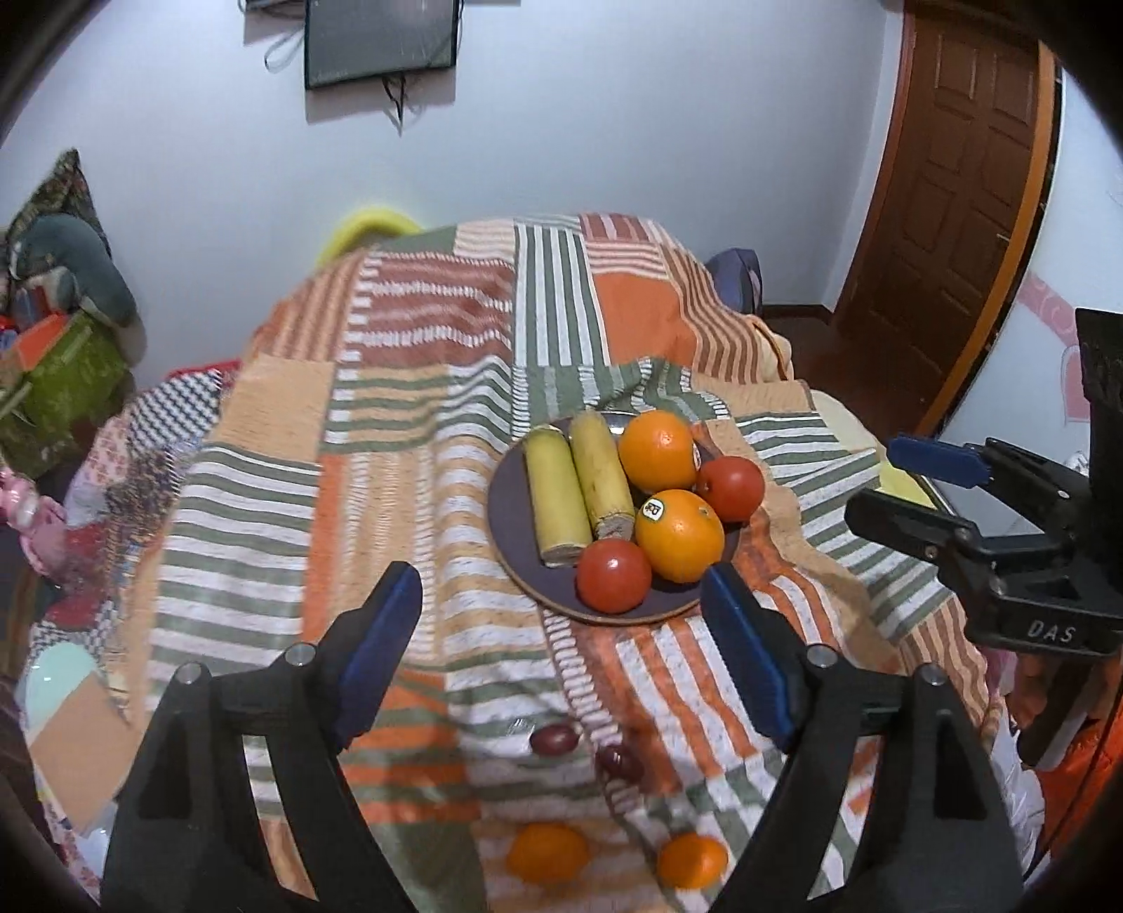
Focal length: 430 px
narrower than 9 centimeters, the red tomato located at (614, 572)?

Yes

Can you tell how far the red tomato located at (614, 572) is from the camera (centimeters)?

25.0 centimeters

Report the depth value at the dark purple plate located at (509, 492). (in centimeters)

32.5 centimeters

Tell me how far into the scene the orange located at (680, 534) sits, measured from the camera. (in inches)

10.0 inches

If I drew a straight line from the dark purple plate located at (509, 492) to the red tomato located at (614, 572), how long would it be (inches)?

4.4 inches

